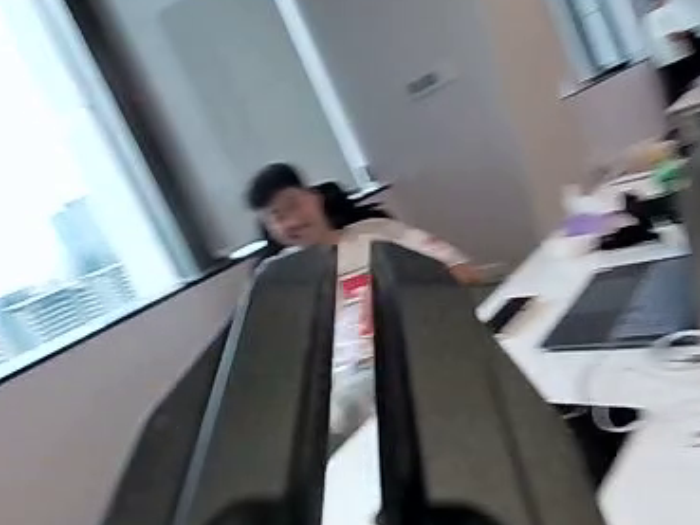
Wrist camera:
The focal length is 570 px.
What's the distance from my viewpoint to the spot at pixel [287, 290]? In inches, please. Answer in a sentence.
Relative to the camera, the spot at pixel [287, 290] sits at a depth of 3.2in.
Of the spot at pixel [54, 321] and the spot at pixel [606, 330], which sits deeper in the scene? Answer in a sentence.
Between the spot at pixel [54, 321] and the spot at pixel [606, 330], the one lying at greater depth is the spot at pixel [54, 321].
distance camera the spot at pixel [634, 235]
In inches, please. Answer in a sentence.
The picture puts the spot at pixel [634, 235] at a depth of 49.0in.
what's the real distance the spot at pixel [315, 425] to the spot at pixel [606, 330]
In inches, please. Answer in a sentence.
In the real scene, the spot at pixel [315, 425] and the spot at pixel [606, 330] are separated by 37.2in, point to point.
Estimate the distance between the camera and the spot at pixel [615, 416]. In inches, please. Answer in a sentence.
The z-distance from the camera to the spot at pixel [615, 416] is 27.9in.
